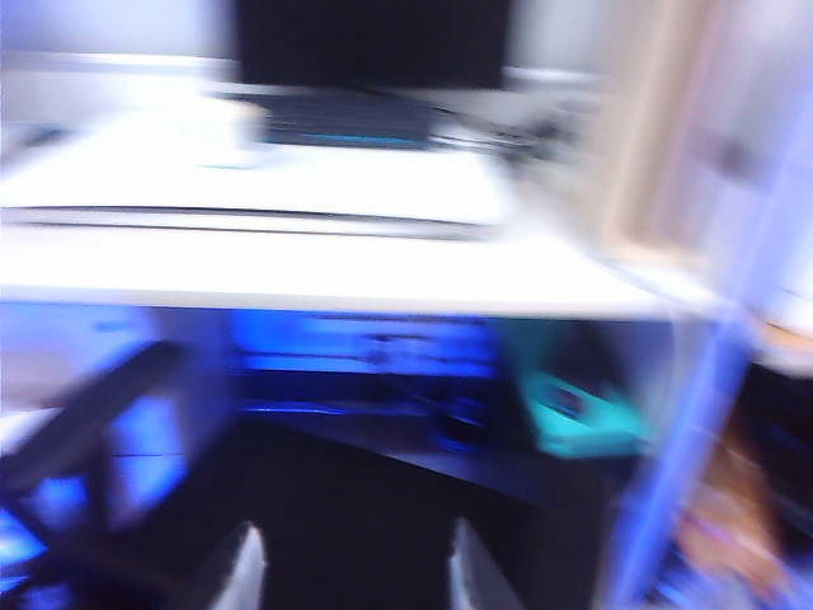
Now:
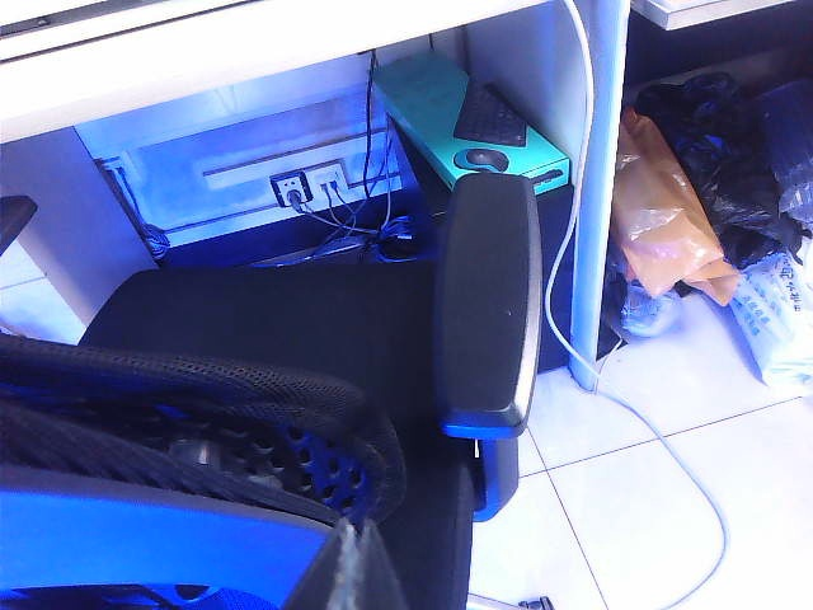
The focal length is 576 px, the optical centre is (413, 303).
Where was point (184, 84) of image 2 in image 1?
[348, 303]
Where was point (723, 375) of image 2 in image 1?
out of view
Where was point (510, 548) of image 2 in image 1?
out of view
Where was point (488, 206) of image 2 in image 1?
[580, 497]
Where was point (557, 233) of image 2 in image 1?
[617, 490]
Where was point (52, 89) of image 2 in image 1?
[242, 274]
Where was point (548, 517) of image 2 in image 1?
out of view
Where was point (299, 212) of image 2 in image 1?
[372, 369]
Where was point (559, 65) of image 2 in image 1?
[655, 351]
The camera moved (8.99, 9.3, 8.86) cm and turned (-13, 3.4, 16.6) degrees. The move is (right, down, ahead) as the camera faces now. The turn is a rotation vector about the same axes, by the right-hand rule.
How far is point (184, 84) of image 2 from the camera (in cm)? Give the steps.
Same point in image 1: (348, 303)
Lens distortion: small
Corrected for the turn = (348, 303) rotated by (13, -3.4, -16.6) degrees = (295, 196)
Disparity in y = 196 - 84 = 112 px
Pixels from centre = 196 - 303 = -107 px
Depth = (focal length * move down - pixels from centre * move ahead) / disparity = (576 * 9.3 - (-107) * 8.86) / 112 = (5356.8 - (-948.02)) / 112 = 6304.82 / 112 = 56.3 cm
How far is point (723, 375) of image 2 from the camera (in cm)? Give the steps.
Same point in image 1: out of view, so can't triangulate
Depth by eye ≈ 112.3 cm
